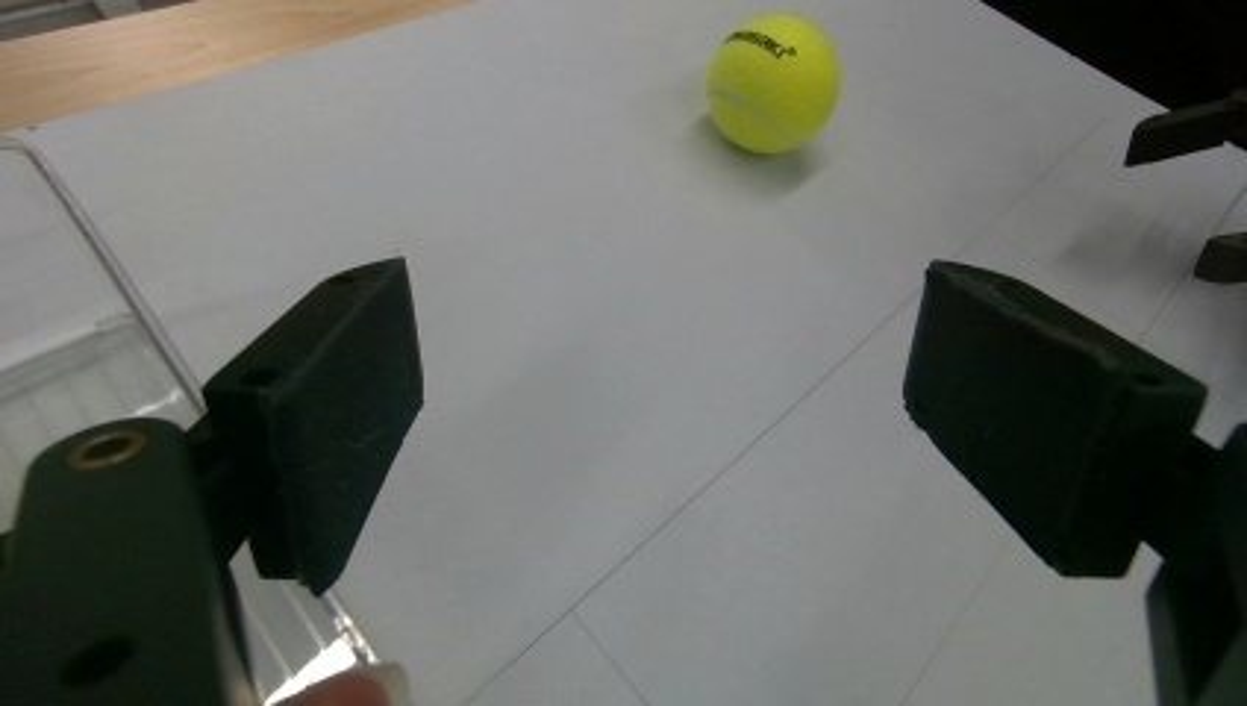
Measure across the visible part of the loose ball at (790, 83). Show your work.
Real size ≈ 6.4 cm
Edges: (707, 83), (839, 83)
Size in the image = 839 - 707 = 132 px
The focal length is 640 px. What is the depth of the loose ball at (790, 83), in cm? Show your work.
Depth = focal length × real size / size in the image = 640 × 6.4 / 132 = 31.0 cm
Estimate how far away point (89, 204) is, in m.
0.253
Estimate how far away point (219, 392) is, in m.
0.068
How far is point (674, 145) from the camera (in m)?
0.338
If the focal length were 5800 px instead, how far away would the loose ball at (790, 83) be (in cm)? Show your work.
Depth = focal length × real size / size in the image = 5800 × 6.4 / 132 = 281.2 cm
